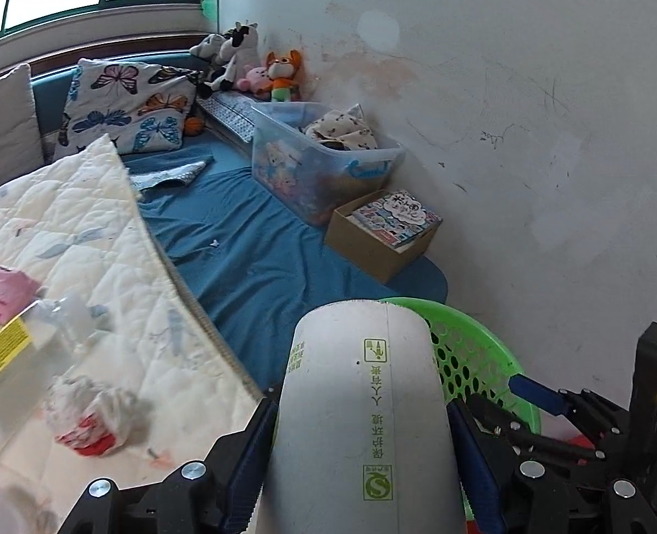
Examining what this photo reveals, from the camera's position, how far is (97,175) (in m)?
0.388

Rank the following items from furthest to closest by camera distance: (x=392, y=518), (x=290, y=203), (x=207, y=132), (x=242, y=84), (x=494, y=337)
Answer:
(x=207, y=132)
(x=242, y=84)
(x=290, y=203)
(x=494, y=337)
(x=392, y=518)

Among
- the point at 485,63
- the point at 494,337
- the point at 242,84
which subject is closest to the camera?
the point at 494,337

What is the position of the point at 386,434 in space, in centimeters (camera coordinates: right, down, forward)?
(1.6, 4.6, 8.4)

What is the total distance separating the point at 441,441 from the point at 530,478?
1.25 inches

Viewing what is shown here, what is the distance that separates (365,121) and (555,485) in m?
1.151

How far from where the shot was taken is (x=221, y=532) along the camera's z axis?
5.6 centimetres

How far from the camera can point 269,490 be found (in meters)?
0.083

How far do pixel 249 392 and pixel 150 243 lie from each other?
20.5 centimetres

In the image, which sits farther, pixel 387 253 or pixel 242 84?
pixel 242 84

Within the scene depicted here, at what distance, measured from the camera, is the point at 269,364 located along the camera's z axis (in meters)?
0.621

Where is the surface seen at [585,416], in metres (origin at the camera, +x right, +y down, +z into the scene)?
(0.192, 0.105, 0.181)

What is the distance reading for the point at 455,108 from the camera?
0.829m

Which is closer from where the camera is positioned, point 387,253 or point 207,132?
point 387,253

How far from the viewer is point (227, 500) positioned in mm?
64

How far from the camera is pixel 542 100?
64.0cm

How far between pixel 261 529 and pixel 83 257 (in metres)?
0.337

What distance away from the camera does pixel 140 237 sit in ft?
1.103

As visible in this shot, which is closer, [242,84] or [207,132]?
[242,84]

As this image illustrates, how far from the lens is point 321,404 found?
0.093 meters

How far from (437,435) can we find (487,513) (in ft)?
0.099

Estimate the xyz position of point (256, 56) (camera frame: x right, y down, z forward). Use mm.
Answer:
(-342, -967, 1302)

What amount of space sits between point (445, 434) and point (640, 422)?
12.0 cm
